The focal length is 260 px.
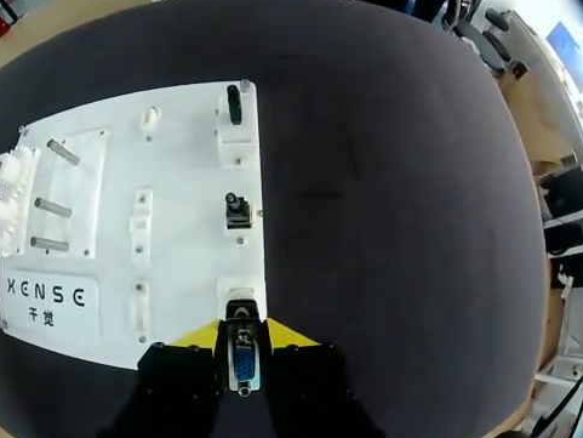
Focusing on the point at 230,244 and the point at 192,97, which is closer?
the point at 230,244

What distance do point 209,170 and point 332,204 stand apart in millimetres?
103

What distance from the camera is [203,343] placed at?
0.09m

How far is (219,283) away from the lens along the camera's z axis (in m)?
0.18

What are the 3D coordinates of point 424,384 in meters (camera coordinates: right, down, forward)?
(0.141, 0.160, 0.193)

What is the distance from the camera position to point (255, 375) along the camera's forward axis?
0.359ft

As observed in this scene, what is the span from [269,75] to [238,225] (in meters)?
0.16

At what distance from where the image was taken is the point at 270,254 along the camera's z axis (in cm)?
19.5

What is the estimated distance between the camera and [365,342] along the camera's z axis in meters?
0.19

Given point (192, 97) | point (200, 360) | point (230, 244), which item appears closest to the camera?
point (200, 360)

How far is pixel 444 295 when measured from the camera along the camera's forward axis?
0.21 metres

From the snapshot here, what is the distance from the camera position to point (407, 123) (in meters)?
0.25

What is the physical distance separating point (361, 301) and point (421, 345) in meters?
0.08

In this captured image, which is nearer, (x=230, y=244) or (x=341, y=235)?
(x=230, y=244)

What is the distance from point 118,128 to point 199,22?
0.597 feet

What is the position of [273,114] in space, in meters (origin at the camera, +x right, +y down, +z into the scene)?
(-0.014, -0.096, 0.221)

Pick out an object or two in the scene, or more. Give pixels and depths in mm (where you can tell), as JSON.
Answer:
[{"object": "white board", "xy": [186, 168], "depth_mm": 190}, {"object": "white socket block", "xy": [240, 289]}, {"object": "multi-pin plug", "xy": [243, 359], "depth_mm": 108}, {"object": "black upright connector", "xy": [235, 102], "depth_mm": 160}, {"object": "black plug", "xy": [238, 209], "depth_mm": 167}]

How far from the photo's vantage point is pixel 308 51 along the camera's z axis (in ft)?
0.81
